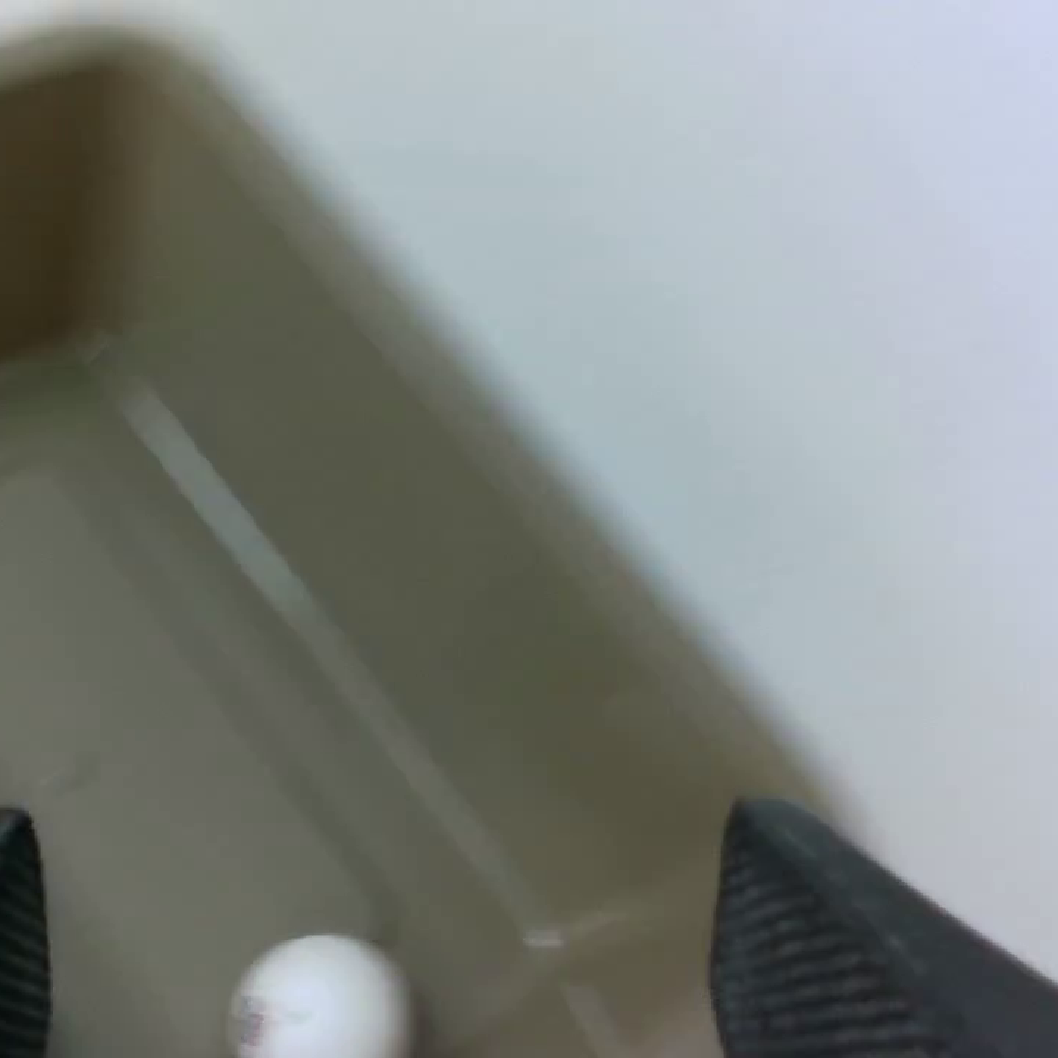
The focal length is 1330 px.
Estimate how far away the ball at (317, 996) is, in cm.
30.6
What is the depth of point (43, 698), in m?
0.355
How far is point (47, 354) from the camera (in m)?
0.407
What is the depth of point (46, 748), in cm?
34.8
